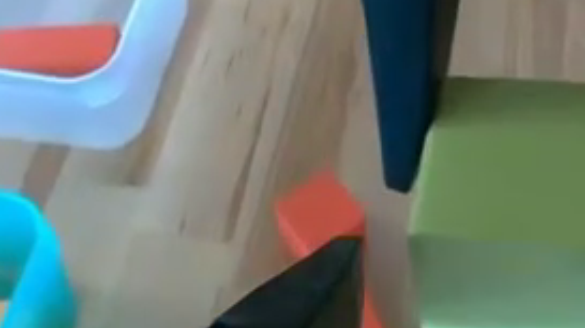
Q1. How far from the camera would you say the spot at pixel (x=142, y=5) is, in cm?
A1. 33.8 centimeters

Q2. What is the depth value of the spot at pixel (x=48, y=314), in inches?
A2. 11.5 inches

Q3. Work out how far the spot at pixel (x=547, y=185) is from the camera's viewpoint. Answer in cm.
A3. 8.4 centimeters

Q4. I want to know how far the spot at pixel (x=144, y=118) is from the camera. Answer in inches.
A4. 14.7 inches

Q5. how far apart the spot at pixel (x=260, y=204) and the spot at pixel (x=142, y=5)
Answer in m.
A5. 0.107 meters

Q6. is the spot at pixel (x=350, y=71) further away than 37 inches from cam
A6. nope

